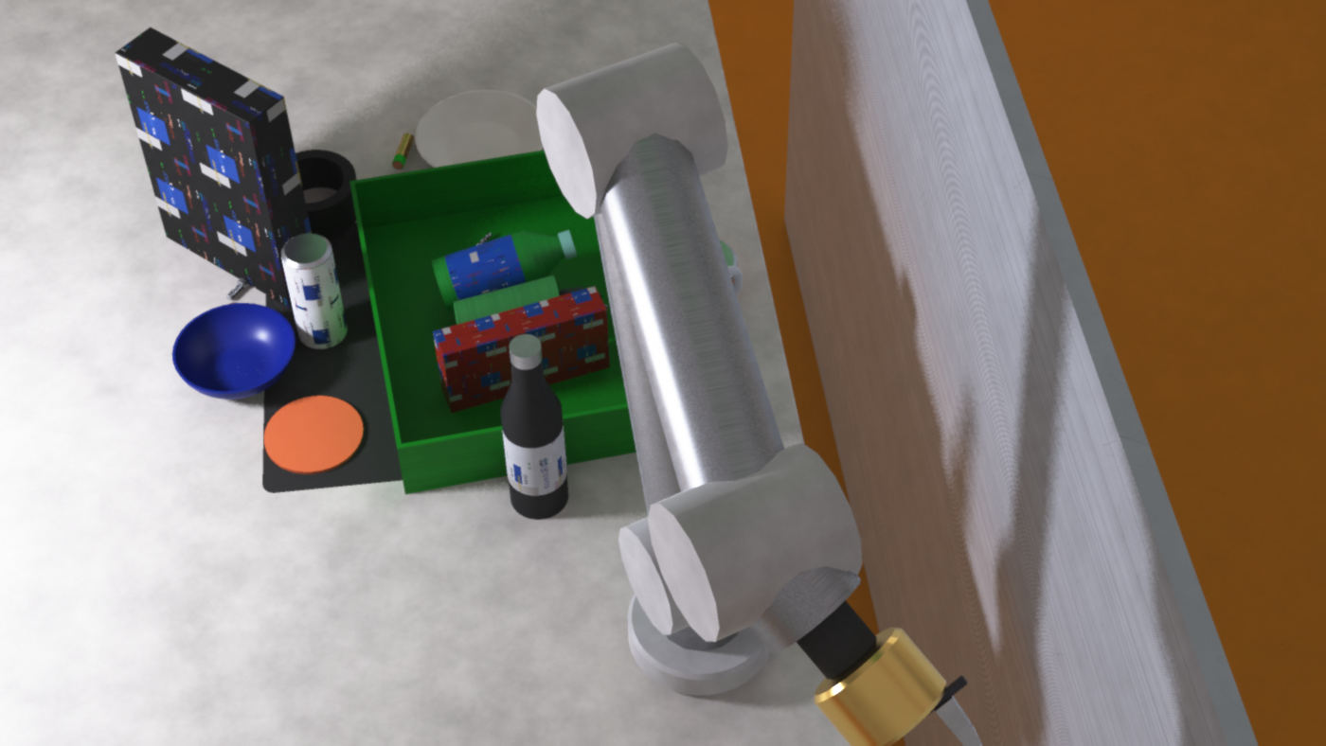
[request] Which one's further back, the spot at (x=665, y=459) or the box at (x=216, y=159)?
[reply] The box at (x=216, y=159) is further away.
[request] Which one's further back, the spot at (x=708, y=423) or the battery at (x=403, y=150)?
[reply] The battery at (x=403, y=150) is further away.
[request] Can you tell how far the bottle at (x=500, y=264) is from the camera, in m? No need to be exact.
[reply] Close to 2.2 m.
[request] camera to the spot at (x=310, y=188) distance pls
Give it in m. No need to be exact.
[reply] Around 2.4 m.
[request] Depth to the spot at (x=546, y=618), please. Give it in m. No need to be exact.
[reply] The camera is 2.0 m from the spot at (x=546, y=618).
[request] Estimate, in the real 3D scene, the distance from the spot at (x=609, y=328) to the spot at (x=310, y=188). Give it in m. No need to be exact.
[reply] About 0.4 m apart.
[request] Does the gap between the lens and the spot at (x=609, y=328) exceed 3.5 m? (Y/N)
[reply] N
